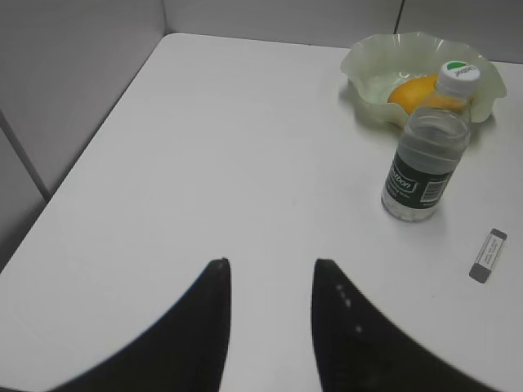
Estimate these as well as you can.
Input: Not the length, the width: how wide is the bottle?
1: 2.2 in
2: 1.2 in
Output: 1
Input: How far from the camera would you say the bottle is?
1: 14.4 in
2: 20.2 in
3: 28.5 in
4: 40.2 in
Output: 1
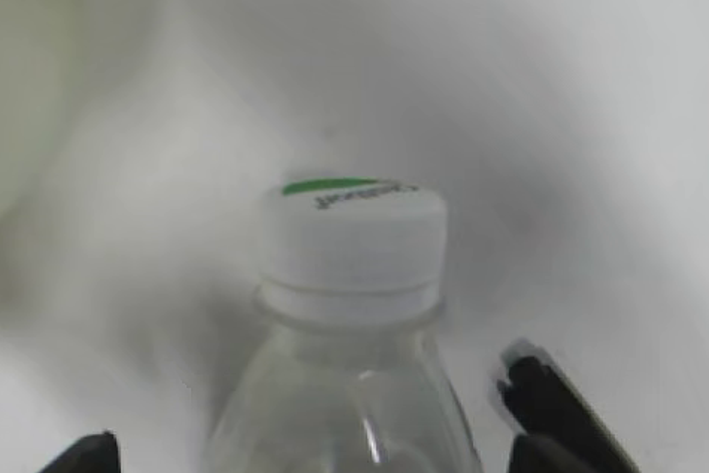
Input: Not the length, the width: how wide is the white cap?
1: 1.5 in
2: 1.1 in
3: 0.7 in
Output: 1
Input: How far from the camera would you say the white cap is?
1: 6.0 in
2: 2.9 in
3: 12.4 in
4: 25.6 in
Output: 1
